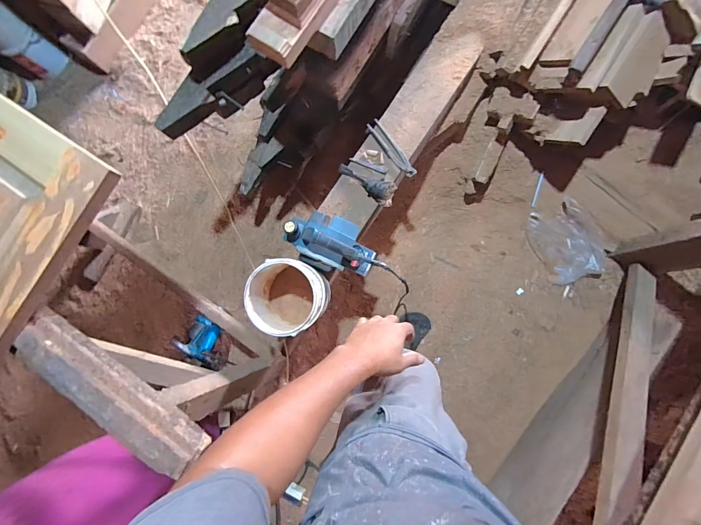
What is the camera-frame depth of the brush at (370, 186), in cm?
105.5
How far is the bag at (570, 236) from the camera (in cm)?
120.8
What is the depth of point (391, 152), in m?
1.036
